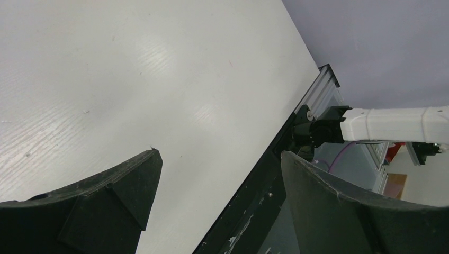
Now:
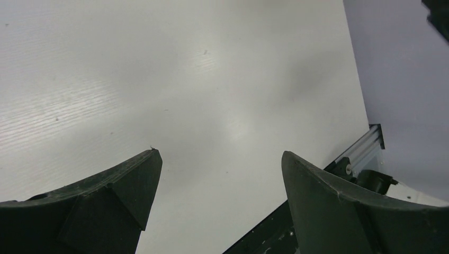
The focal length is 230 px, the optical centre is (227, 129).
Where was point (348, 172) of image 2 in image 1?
[310, 119]
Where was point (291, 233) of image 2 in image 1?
[270, 194]
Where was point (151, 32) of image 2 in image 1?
[37, 30]
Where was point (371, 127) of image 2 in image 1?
[321, 69]
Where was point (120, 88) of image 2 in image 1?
[20, 103]
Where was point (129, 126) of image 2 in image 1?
[49, 140]
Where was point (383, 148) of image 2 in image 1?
[338, 86]
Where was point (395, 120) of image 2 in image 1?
[340, 56]
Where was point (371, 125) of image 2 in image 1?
[320, 68]
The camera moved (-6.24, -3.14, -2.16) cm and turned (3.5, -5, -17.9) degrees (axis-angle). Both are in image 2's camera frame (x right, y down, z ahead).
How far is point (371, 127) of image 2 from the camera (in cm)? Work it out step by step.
Same point in image 1: (321, 69)
Lens distortion: small
Corrected for the turn = (321, 69) rotated by (-3.5, 5, 17.9) degrees = (356, 117)
Shift in x = 356 − 371 = -15 px
Pixels from centre = 356 − 227 = 129 px
Depth = (focal length × move right − pixels from centre × move ahead) / shift = (230 × (-6.24) − 129 × (-2.16)) / (-15) = (-1435.2 − (-278.64)) / (-15) = -1156.56 / (-15) = 77.1 cm
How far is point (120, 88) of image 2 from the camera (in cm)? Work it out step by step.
Same point in image 1: (20, 103)
Lens distortion: small
Corrected for the turn = (20, 103) rotated by (-3.5, 5, 17.9) degrees = (70, 64)
Shift in x = 70 − 120 = -50 px
Pixels from centre = 70 − 227 = -157 px
Depth = (focal length × move right − pixels from centre × move ahead) / shift = (230 × (-6.24) − (-157) × (-2.16)) / (-50) = (-1435.2 − 339.12) / (-50) = -1774.32 / (-50) = 35.5 cm
